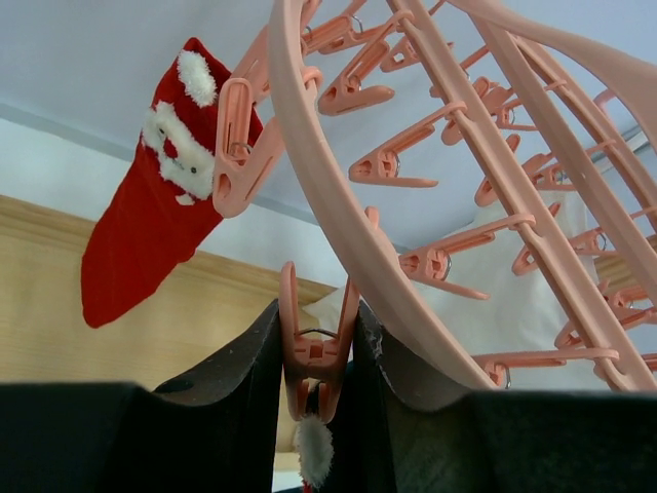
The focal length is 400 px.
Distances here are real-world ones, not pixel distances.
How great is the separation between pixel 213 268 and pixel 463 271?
291 millimetres

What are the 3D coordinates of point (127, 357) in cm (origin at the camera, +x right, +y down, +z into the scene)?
(-20.9, 11.2, 41.6)

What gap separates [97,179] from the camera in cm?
49.2

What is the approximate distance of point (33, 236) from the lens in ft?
1.321

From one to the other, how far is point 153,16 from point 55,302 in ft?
0.998

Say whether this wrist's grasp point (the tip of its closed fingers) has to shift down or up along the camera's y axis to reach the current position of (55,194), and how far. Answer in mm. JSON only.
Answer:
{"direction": "up", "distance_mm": 83}

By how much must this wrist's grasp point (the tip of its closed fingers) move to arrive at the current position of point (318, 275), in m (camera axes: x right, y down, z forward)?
(-0.012, 0.022, 0.508)

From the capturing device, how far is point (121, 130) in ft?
1.713

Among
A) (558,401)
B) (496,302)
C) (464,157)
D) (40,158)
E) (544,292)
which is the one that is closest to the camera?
(558,401)

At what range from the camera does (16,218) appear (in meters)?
0.379

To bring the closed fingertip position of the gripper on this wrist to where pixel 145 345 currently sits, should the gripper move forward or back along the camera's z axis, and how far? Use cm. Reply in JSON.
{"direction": "forward", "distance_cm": 28.3}

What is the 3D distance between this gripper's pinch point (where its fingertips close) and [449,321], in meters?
0.314

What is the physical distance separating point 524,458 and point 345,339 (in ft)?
0.307

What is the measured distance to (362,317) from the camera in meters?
0.120

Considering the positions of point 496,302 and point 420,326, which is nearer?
point 420,326

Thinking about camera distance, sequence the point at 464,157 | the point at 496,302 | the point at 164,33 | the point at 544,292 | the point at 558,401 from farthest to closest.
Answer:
the point at 464,157, the point at 164,33, the point at 496,302, the point at 544,292, the point at 558,401

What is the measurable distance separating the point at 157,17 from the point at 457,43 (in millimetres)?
321

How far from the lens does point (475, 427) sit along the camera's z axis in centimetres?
3.6

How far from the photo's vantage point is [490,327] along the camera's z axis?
0.388 m

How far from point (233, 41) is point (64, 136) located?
0.810ft

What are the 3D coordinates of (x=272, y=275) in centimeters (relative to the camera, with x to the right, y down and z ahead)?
(-7.3, 3.4, 52.7)

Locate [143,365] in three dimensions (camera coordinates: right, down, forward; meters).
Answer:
(-0.196, 0.122, 0.422)

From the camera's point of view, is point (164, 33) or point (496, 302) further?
point (164, 33)

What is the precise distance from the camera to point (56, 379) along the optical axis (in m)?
0.370

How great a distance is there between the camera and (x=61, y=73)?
0.446 meters

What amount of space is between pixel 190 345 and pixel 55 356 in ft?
0.433

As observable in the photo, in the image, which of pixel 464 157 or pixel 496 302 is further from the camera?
pixel 464 157
